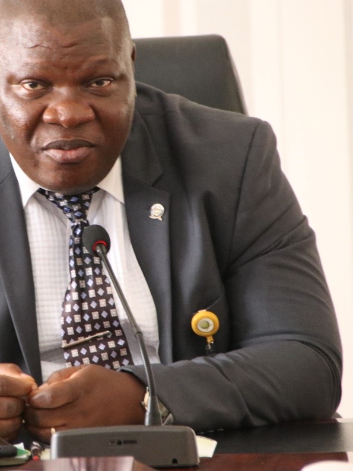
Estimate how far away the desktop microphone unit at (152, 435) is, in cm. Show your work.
Edges: (97, 224), (76, 457)
Real size ≈ 21.8 cm
Size in the image = sqrt((97 - 76)^2 + (457 - 224)^2) = 234 px
Focal length ≈ 3160 px
Distance = focal length * real size / size in the image = 3160 * 21.8 / 234 = 294.4 cm
